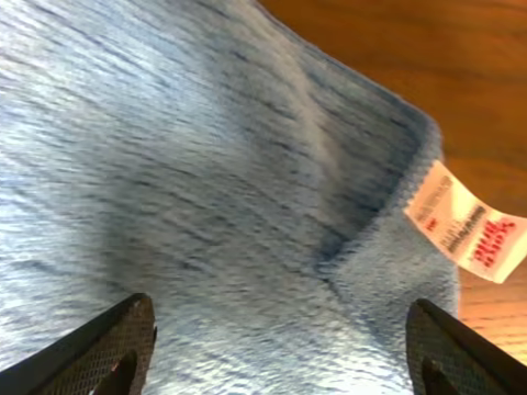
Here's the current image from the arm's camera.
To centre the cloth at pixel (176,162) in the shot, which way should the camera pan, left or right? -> Left.
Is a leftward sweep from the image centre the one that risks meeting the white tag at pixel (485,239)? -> No.
